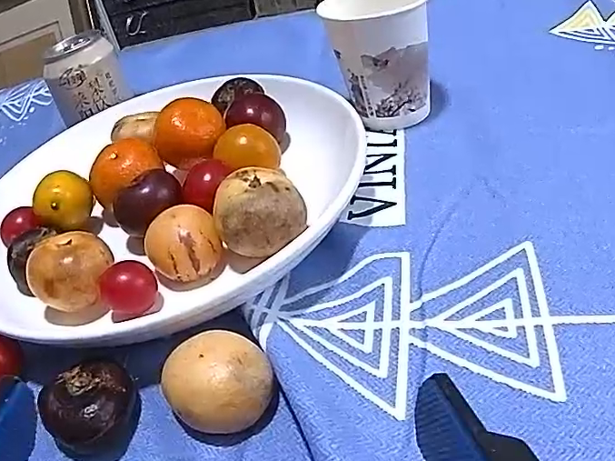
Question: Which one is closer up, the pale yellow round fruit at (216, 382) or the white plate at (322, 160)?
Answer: the pale yellow round fruit

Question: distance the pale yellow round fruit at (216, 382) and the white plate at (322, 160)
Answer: approximately 0.167 m

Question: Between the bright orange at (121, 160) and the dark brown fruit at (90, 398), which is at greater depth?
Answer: the bright orange

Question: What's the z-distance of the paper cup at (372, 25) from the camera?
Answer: approximately 0.303 m

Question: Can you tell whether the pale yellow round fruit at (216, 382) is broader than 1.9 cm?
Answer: yes

